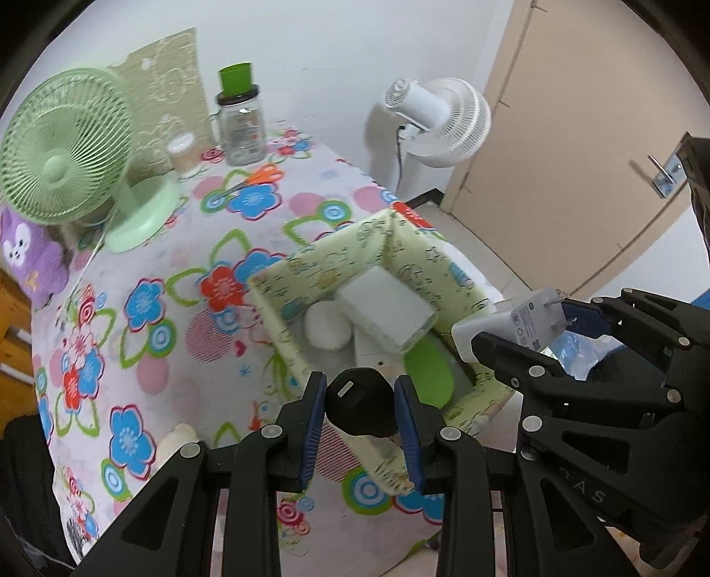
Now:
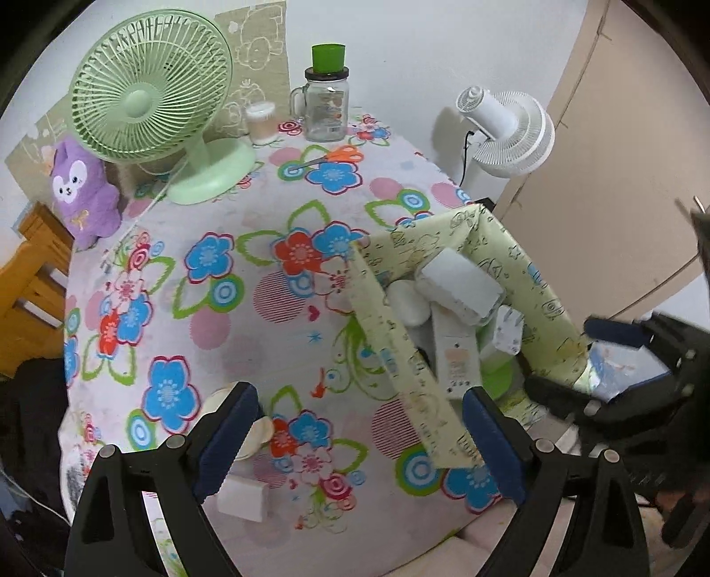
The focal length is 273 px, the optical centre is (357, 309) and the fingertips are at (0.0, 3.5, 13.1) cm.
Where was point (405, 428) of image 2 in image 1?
[344, 452]
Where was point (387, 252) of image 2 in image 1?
[290, 280]
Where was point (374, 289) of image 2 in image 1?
[273, 324]
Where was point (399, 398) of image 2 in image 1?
[331, 424]
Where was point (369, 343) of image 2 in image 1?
[292, 372]
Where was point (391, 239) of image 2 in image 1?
[290, 268]
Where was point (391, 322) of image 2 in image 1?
[290, 358]
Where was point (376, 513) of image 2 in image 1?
[332, 534]
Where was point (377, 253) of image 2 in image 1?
[280, 284]
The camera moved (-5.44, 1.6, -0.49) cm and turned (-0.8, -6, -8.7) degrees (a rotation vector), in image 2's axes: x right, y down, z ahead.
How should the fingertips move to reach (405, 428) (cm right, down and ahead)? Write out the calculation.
Match in image 1: (344, 452)
Lens distortion: too large to triangulate
Depth by eye: about 24.8 cm
Right of the camera: about 4.7 cm
Down from the camera: about 11.7 cm
Offset = (right, down, depth) - fingertips = (4.7, 11.7, 24.8) - (0.0, 3.5, 13.1) = (4.7, 8.2, 11.7) cm
If I closed now, would that point be between the fingertips? no
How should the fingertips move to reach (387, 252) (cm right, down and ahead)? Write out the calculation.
Match in image 1: (290, 280)
Lens distortion: small
With the camera's turn undone = (290, 280) rotated by (0.8, 6, 8.7) degrees = (325, 269)
Disparity in x = 325 - 387 = -62 px
Pixels from centre = 325 - 357 = -32 px
Depth = (focal length * move right - pixels from centre * move ahead) / disparity = (273 * (-5.44) - (-32) * (-0.49)) / (-62) = (-1485.12 - 15.68) / (-62) = -1500.8 / (-62) = 24.2 cm
Right of the camera = (x - centre x) * depth / focal length = (387 - 357) * 24.2 / 273 = 2.7 cm
Down from the camera = (y - centre y) * depth / focal length = (252 - 309) * 24.2 / 273 = -5.1 cm
Offset = (right, down, depth) - fingertips = (2.7, -5.1, 24.2) - (0.0, 3.5, 13.1) = (2.7, -8.6, 11.1) cm
If I closed now, would that point be between the fingertips? no
